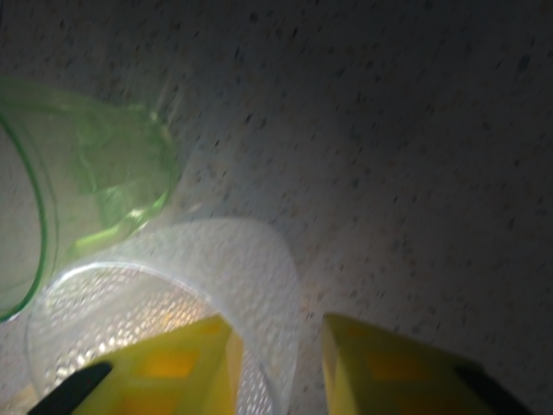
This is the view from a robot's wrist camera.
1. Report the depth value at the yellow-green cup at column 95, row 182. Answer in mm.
100 mm
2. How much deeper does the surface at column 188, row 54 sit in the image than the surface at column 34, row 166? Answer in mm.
64 mm
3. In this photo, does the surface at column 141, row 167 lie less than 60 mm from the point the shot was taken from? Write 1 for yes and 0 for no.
0
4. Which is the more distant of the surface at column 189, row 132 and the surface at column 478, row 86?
the surface at column 189, row 132
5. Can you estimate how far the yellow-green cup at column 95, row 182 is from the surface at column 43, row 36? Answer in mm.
110 mm
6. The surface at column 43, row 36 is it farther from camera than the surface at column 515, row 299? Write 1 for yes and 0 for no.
1
